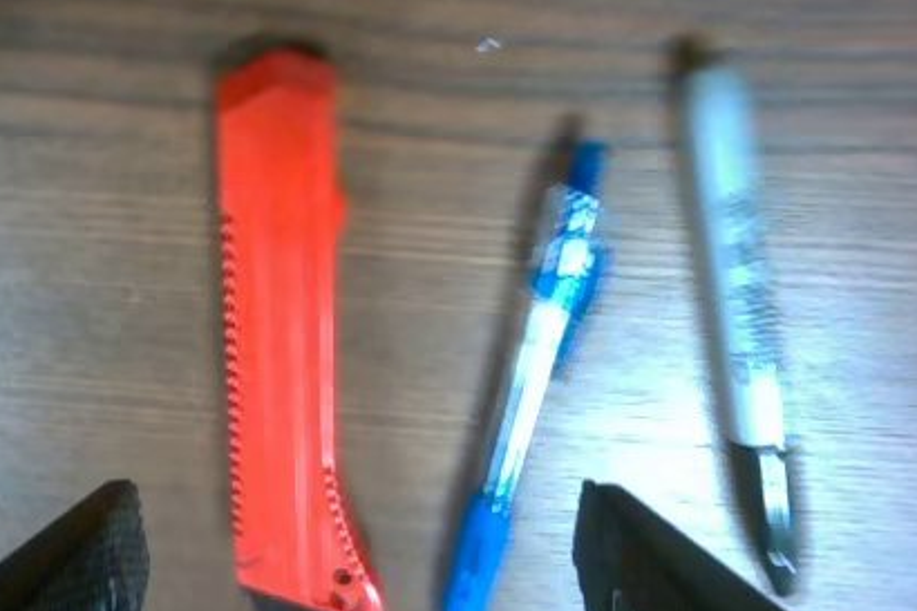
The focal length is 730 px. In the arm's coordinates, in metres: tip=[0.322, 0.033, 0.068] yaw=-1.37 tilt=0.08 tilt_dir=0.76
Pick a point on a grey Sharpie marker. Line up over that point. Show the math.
Grey Sharpie marker: at (745, 345)
Going straight down, the gripper lands at: (381, 283)
Error right in the picture ≈ 0.079 m
Error up in the picture ≈ -0.008 m
Picture right, in the arm's axes = (cos(yaw), sin(yaw)) = (cos(-1.37), sin(-1.37)) = (0.199, -0.980)
Picture up, in the arm's axes = (-sin(yaw), cos(yaw)) = (0.980, 0.199)
Move = error right * picture right + error up * picture up = 0.079 * (0.199, -0.980) + (-0.008) * (0.980, 0.199) = (0.008, -0.079) m
Goal = tip + move = (0.322, 0.033) + (0.008, -0.079) = (0.330, -0.046) m
Length of the move = sqrt(0.008^2 + (-0.079)^2) = 0.079 m
Lined up to begin with (within 0.02 m)? 0.079 >= 0.02, so no
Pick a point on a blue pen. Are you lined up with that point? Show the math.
Blue pen: at (573, 265)
Going straight down, the gripper lands at: (381, 283)
Error right in the picture ≈ 0.042 m
Error up in the picture ≈ 0.009 m
Picture right, in the arm's axes = (cos(yaw), sin(yaw)) = (cos(-1.37), sin(-1.37)) = (0.199, -0.980)
Picture up, in the arm's axes = (-sin(yaw), cos(yaw)) = (0.980, 0.199)
Move = error right * picture right + error up * picture up = 0.042 * (0.199, -0.980) + 0.009 * (0.980, 0.199) = (0.017, -0.039) m
Goal = tip + move = (0.322, 0.033) + (0.017, -0.039) = (0.339, -0.006) m
Length of the move = sqrt(0.017^2 + (-0.039)^2) = 0.043 m
Lined up (within 0.02 m)? 0.043 >= 0.02, so no
